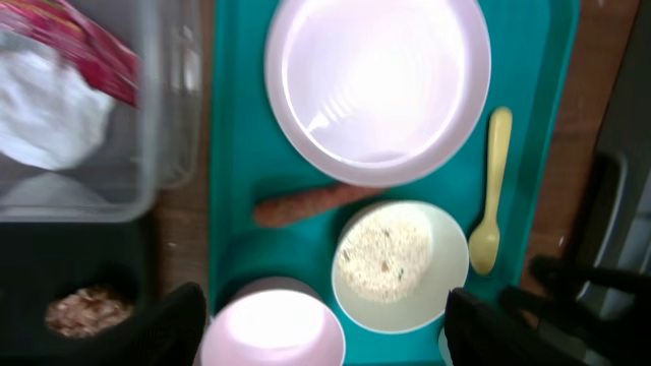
**Question:** Lining up with the white bowl @ [399, 316] — what's the left/right and up/down move for the gripper, in cm?
**Answer:** 7.0 cm right / 18.1 cm down.

**Question:** In gripper-forward terms, how far away is the white bowl @ [399, 316] from the tips, in cm?
**Answer:** 15.7 cm.

**Question:** lateral offset of the yellow spoon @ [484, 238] from the gripper fingers, in cm?
**Answer:** 15.5 cm right.

**Question:** How far does the teal tray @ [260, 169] sit from the gripper fingertips, in cm?
**Answer:** 20.7 cm.

**Question:** Quick check: fingertips to the yellow spoon, along the approach axis, how far, in cm?
**Answer:** 19.5 cm.

